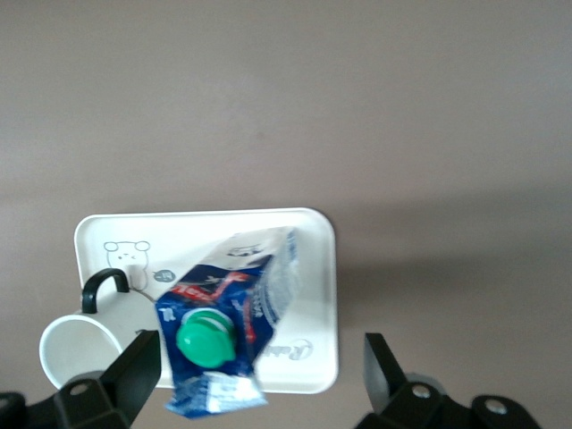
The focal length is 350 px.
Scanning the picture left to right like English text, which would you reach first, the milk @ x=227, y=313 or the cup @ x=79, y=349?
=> the cup
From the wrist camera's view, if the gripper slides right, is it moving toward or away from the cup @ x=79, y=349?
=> away from
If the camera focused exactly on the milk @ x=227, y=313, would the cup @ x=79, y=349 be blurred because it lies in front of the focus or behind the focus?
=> behind the focus
